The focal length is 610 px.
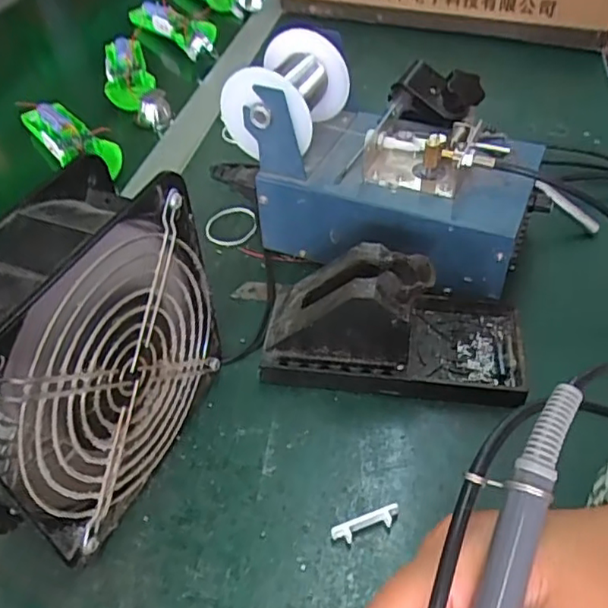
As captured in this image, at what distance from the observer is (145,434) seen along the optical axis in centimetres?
31.6

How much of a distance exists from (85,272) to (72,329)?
0.023 metres

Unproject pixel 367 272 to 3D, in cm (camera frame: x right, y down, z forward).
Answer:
(3.6, -1.8, 34.8)

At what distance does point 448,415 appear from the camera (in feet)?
1.188

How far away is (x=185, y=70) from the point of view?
799mm

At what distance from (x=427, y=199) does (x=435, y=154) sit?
0.110 ft

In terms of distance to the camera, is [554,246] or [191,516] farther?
[554,246]

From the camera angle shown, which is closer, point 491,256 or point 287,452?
point 287,452

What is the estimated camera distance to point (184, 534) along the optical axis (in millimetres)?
312

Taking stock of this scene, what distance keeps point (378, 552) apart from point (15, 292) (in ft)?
0.680

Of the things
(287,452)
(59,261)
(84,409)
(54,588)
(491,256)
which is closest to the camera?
(59,261)

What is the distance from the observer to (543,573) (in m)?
0.186

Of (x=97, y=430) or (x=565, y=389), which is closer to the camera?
(x=565, y=389)

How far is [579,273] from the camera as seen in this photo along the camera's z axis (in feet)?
1.573

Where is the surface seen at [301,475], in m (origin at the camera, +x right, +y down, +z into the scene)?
(-0.001, 0.094, 0.331)

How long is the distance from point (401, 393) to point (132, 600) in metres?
0.183

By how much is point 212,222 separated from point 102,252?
25.2 cm

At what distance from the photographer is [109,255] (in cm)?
25.7

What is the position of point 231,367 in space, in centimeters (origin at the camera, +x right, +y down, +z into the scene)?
(-4.6, 4.1, 39.0)

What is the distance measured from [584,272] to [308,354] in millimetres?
250

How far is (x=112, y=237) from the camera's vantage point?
10.09 inches

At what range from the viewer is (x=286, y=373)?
0.371 meters

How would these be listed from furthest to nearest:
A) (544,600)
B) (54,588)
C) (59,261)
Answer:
(54,588)
(59,261)
(544,600)
